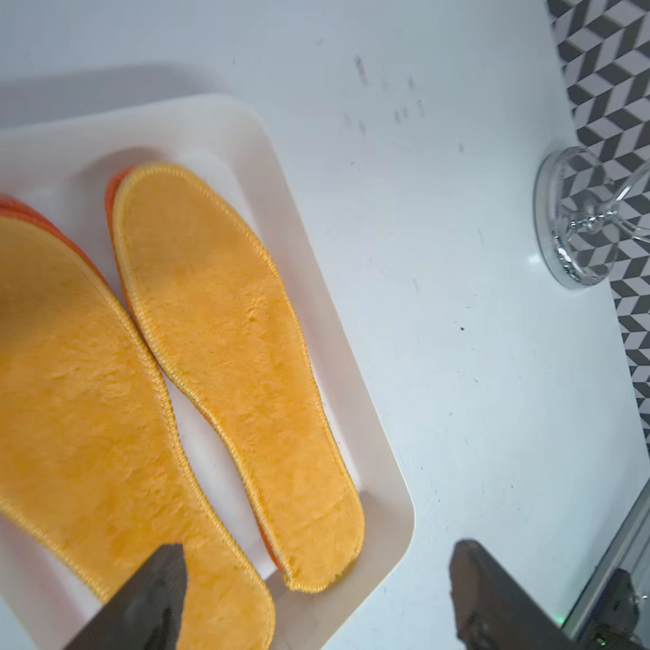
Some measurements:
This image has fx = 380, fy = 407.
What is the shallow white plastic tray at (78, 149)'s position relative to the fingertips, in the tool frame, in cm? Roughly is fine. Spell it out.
Left: eleven centimetres, then up: eight centimetres, then forward: fourteen centimetres

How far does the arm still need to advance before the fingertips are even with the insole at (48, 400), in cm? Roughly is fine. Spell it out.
Seven centimetres

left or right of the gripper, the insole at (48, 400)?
Left

